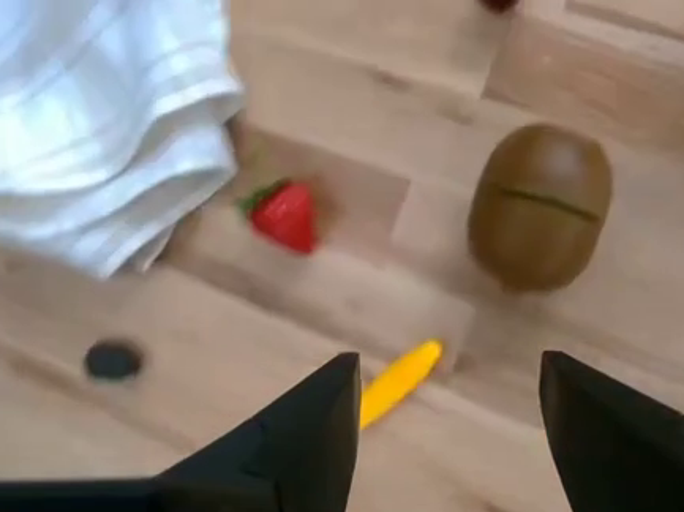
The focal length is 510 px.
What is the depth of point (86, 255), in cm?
26.4
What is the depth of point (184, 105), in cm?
22.8
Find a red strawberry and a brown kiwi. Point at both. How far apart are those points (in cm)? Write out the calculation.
Red strawberry: at (285, 215), depth ~ 23.0 cm
Brown kiwi: at (539, 206), depth ~ 18.5 cm
Gap in the image plane ~ 10.3 cm
Depth gap = 23.0 - 18.5 = 4.5 cm
Total distance = sqrt(gap in the image plane**2 + depth gap**2) = sqrt(10.3**2 + 4.5**2) = 11.2 cm
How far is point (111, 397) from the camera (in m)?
0.300
